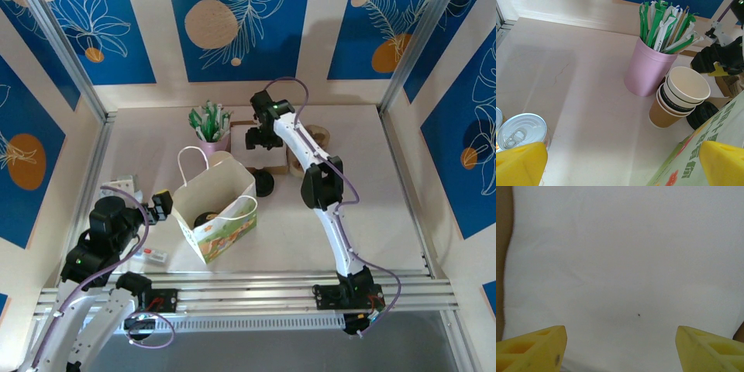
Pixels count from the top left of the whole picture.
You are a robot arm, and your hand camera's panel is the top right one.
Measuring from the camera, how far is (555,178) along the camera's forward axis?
11.16 inches

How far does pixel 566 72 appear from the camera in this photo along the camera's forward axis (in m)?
0.445

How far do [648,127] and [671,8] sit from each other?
0.279m

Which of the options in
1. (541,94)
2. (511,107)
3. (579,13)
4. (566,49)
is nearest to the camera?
(511,107)

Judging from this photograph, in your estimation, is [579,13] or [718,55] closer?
[718,55]

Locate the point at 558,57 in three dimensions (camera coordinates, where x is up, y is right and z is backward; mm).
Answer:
(110, -194, -475)

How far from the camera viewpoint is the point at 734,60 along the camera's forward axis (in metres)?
0.348

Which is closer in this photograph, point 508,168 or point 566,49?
point 508,168

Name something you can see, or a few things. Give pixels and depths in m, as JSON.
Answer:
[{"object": "can", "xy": [521, 129], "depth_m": 0.266}]

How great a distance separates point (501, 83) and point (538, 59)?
0.388 ft

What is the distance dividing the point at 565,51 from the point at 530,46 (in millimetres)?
108

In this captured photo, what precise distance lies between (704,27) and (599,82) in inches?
20.94

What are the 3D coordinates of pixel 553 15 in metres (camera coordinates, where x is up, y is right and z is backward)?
(0.290, -0.248, -0.562)

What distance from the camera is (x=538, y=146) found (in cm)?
8.7

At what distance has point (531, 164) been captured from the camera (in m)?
0.081

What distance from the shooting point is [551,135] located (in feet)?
1.081

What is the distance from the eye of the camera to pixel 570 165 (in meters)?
0.303

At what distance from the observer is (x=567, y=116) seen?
0.364m
